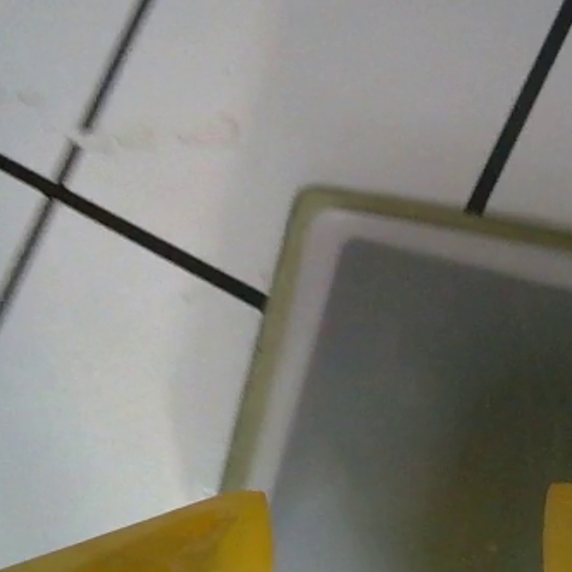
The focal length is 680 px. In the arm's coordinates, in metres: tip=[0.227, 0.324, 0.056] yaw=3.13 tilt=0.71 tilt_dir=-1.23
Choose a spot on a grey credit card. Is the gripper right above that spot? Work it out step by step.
Grey credit card: pixel (441, 405)
Spot straight below the gripper: (453, 495)
Error right in the image ≈ -0.001 m
Error up in the image ≈ 0.016 m
Image right, in the arm's axes = (cos(yaw), sin(yaw)) = (cos(3.13), sin(3.13)) = (-1.000, 0.012)
Image up, in the arm's axes = (-sin(yaw), cos(yaw)) = (-0.012, -1.000)
Move = error right × image right + error up × image up = -0.001 × (-1.000, 0.012) + 0.016 × (-0.012, -1.000) = (0.001, -0.016) m
Goal = tip + move = (0.227, 0.324) + (0.001, -0.016) = (0.228, 0.308) m
Distance to move = √(0.001² + (-0.016)²) = 0.016 m
Lined up (within 0.02 m)? 0.016 < 0.02, so yes
